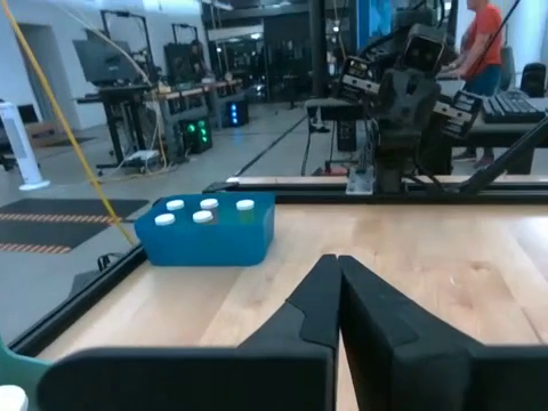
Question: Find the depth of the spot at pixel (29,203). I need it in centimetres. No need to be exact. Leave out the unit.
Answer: 366

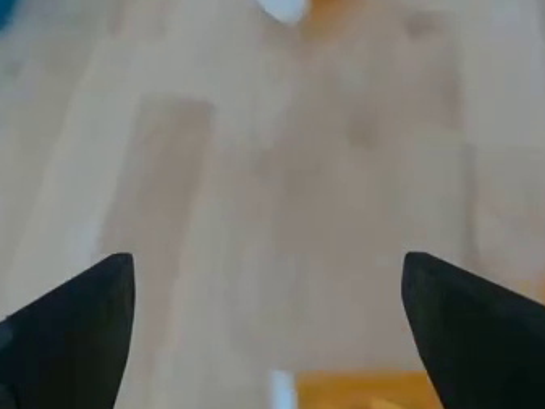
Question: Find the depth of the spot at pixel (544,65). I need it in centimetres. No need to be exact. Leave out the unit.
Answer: 31

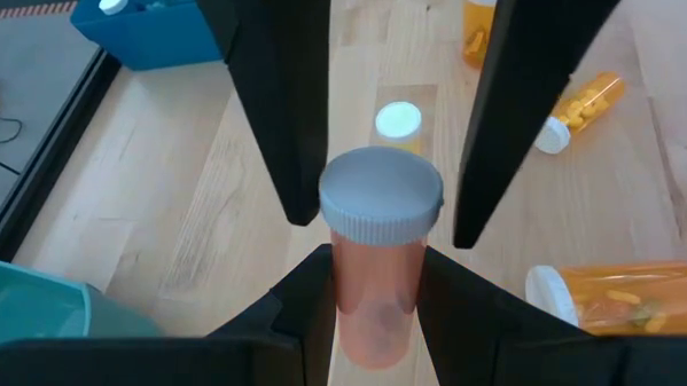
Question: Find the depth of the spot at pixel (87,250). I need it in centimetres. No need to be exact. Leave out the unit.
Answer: 30

